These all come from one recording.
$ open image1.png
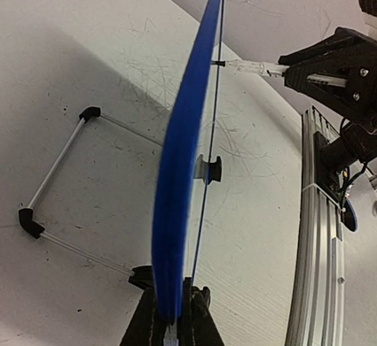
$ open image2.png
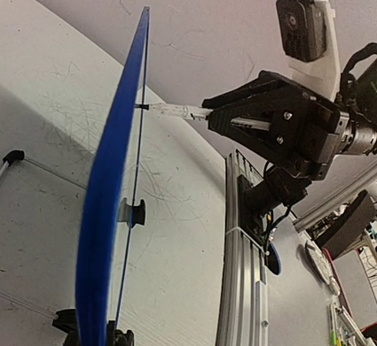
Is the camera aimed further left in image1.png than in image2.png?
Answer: yes
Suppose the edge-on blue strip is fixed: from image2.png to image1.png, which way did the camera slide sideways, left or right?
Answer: left
